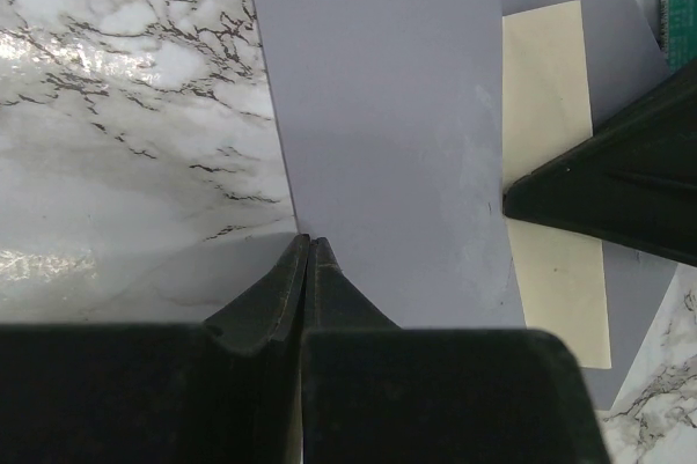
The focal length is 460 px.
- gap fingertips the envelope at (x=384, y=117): 5 cm.
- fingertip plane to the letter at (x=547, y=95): 6 cm.
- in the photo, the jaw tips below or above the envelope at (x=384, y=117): Below.
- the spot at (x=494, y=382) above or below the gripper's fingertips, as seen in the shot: Below.
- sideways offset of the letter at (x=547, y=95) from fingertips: Right by 9 cm.
